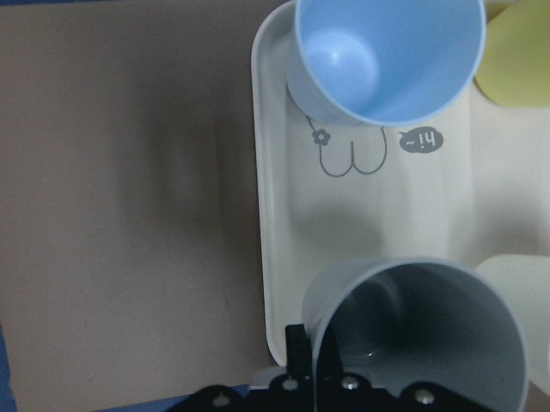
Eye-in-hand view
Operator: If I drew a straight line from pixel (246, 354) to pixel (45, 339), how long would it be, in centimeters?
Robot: 11.4 cm
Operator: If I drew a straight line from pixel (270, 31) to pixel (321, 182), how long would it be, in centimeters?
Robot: 9.1 cm
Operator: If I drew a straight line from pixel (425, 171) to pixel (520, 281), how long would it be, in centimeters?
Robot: 8.1 cm
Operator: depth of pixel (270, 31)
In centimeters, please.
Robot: 22.5 cm
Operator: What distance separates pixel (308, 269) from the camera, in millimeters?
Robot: 240 mm
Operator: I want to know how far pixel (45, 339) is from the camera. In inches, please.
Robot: 8.8 in
